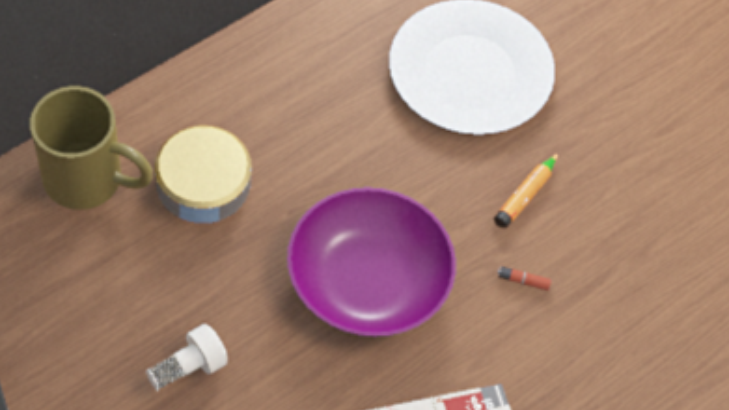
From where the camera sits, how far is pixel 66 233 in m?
1.190

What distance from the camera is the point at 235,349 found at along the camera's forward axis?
1.151m

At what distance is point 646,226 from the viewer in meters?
1.250

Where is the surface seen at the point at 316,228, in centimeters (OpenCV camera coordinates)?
(-4.2, 2.0, 119.6)

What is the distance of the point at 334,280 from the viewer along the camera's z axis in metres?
1.188

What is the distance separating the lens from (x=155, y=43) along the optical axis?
5.982 ft

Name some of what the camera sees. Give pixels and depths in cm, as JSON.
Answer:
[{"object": "bolt", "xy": [191, 358], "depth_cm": 111.2}, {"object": "bowl", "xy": [371, 261], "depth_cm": 120.1}, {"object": "can", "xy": [202, 174], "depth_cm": 119.4}]

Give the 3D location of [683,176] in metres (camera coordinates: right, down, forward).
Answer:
(0.285, -0.025, 1.280)

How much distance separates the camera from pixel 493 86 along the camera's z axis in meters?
1.307

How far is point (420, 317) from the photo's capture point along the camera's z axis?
115.5 centimetres

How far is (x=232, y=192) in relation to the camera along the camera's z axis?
1187 mm
